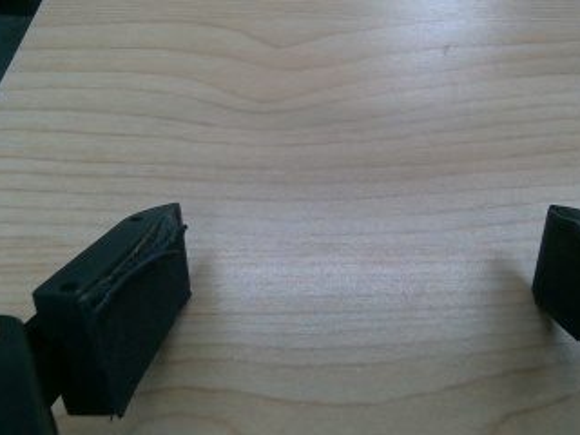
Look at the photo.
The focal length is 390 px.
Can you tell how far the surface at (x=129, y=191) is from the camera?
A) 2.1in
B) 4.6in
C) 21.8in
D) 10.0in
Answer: B)
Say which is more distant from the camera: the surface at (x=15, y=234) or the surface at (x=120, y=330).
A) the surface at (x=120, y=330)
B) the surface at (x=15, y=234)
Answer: B)
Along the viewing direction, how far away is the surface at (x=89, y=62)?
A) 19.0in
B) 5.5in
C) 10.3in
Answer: B)
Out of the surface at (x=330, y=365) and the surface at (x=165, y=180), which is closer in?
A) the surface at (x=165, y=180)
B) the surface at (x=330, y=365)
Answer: B)
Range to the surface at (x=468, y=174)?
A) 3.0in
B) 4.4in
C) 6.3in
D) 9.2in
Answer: B)
